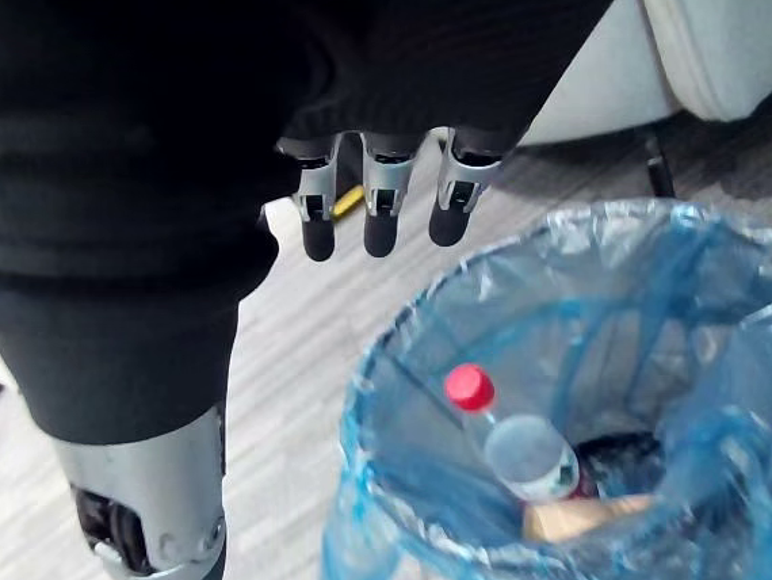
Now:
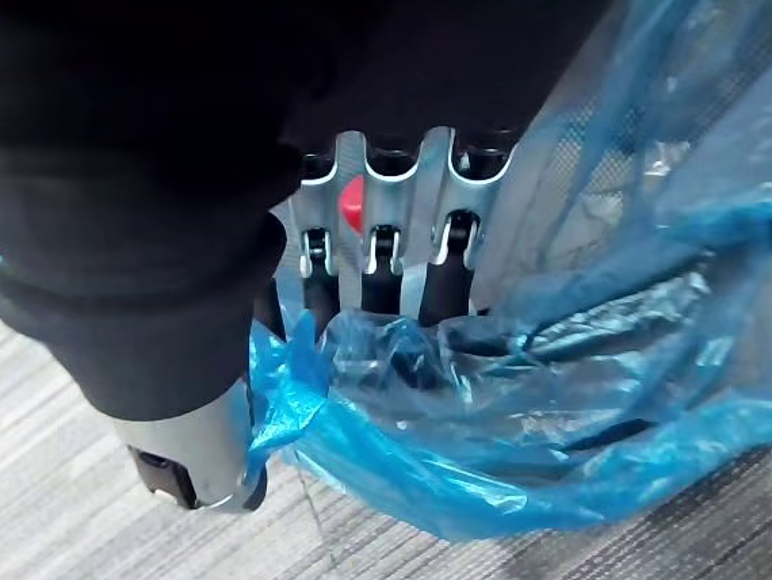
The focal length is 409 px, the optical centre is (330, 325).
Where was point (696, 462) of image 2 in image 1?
out of view
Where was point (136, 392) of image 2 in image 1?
on the gripper
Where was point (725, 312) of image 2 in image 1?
out of view
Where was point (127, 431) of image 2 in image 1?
on the gripper
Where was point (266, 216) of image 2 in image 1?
on the gripper
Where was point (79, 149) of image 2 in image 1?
on the gripper
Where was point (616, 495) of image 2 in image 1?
out of view
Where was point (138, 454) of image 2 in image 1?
on the gripper
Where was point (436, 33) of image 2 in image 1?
on the gripper
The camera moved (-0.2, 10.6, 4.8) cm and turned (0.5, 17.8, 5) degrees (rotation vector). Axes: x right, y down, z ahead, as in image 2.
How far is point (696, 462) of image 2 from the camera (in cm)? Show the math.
In image 1: out of view, so can't triangulate
Depth by eye ≈ 19.5 cm
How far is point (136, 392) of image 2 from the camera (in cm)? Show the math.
In image 1: it moves with the camera, so can't triangulate
Depth by eye ≈ 6.9 cm
